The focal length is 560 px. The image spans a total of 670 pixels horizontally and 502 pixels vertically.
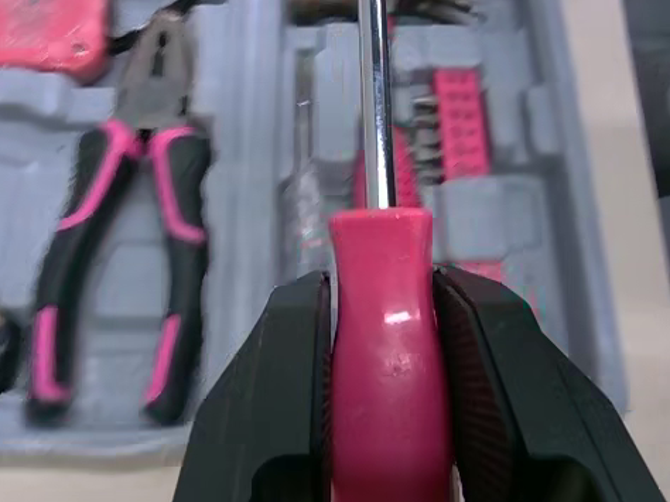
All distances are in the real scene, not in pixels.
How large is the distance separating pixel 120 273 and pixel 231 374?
14.6cm

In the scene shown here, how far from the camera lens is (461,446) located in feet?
0.26

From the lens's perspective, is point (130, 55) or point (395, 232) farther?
point (130, 55)

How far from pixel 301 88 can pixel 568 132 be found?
102 millimetres

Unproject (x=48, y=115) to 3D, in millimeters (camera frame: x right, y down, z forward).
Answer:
(-111, -53, 213)

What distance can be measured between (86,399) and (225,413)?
0.14 metres

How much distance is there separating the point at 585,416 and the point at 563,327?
148mm

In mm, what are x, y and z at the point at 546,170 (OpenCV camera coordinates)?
(81, -31, 212)

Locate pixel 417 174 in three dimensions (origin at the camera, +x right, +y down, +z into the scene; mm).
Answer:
(30, -29, 207)

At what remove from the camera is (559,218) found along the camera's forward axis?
0.21 m

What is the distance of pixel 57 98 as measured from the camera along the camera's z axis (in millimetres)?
213

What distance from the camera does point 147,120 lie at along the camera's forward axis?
0.20m

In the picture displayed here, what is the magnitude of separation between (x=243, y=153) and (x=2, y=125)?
0.326 ft

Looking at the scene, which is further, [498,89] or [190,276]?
[498,89]

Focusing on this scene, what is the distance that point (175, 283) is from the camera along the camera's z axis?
0.614 ft

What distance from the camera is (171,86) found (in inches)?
8.26

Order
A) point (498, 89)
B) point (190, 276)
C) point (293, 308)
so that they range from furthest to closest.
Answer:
point (498, 89) → point (190, 276) → point (293, 308)

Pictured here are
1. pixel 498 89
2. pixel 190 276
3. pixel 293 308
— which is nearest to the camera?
pixel 293 308

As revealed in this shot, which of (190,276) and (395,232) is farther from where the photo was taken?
(190,276)

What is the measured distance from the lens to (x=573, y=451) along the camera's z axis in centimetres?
5.8

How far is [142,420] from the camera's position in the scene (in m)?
0.18

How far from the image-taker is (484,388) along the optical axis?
67mm

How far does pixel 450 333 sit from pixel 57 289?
0.486 feet
